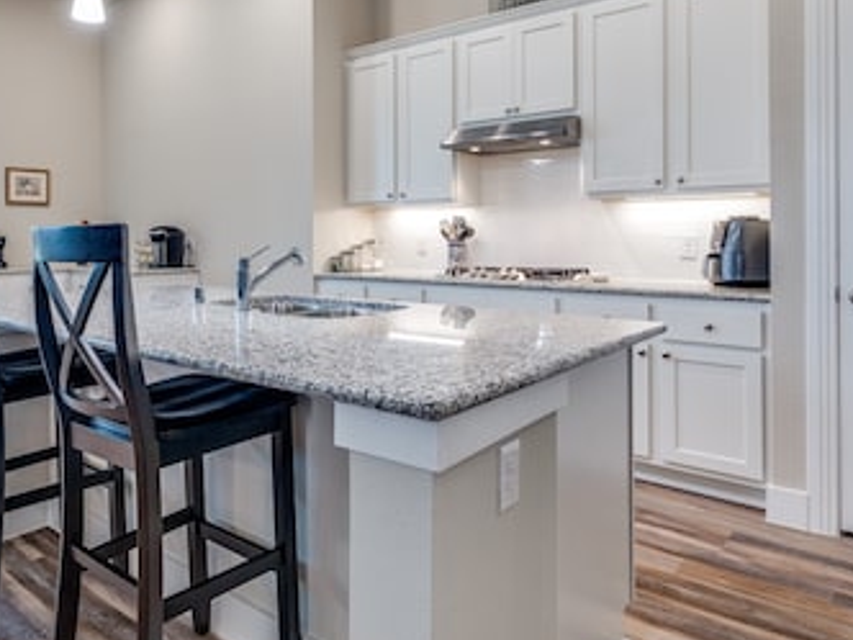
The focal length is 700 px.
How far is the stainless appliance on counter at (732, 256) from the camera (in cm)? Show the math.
Opposite edges: (738, 215), (738, 287)
Physical size ~ 30.9 cm
Size in the image = 287 - 215 = 72 px
Depth = focal length * physical size / size in the image = 700 * 30.9 / 72 = 300.4 cm
